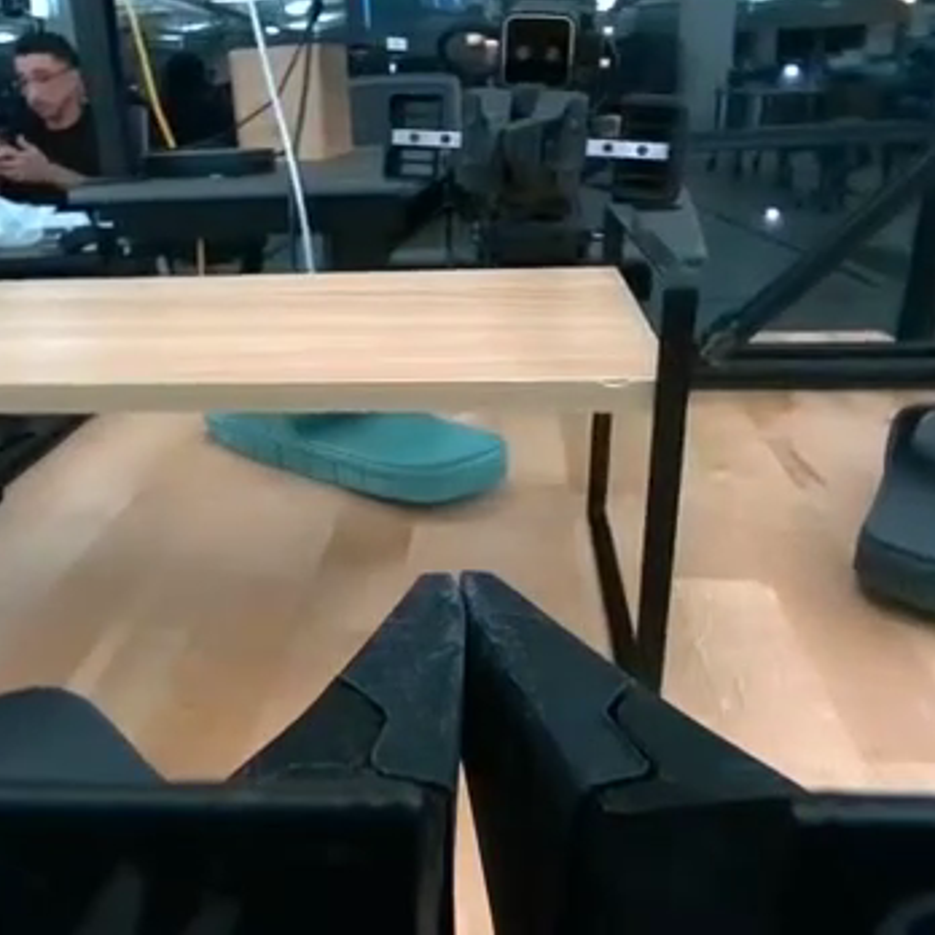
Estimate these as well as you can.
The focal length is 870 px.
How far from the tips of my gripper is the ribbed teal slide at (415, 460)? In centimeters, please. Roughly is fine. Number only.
43
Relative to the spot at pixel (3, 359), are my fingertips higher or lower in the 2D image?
lower
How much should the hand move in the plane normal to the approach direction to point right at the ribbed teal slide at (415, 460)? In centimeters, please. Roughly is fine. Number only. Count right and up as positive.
1, -13
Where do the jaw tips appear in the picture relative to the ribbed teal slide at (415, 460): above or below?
below
